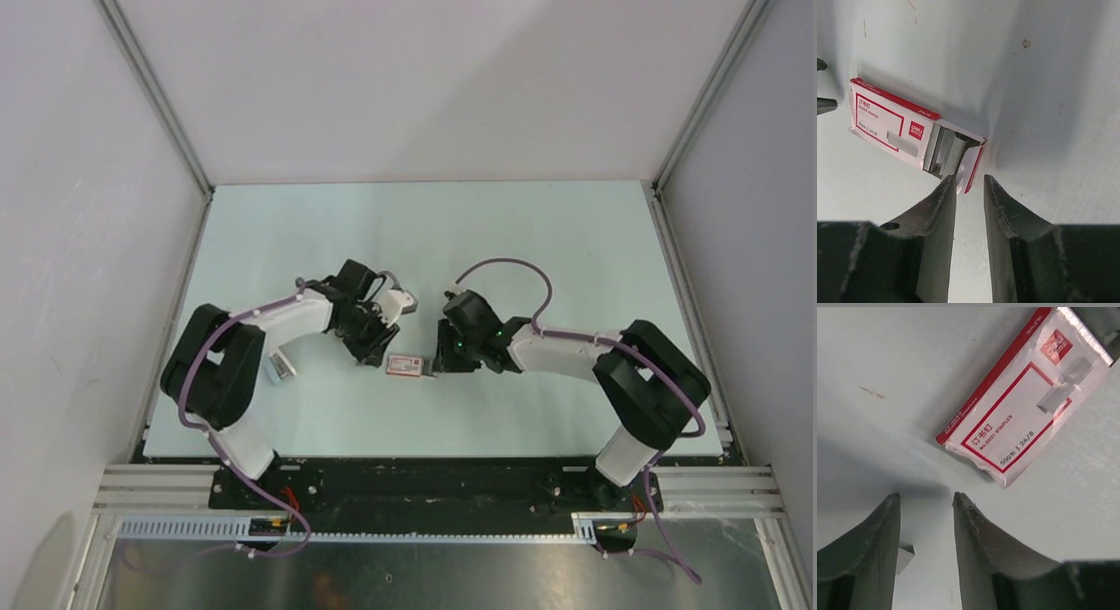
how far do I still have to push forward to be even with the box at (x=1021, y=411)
0.6 inches
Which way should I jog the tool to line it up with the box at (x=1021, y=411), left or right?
right
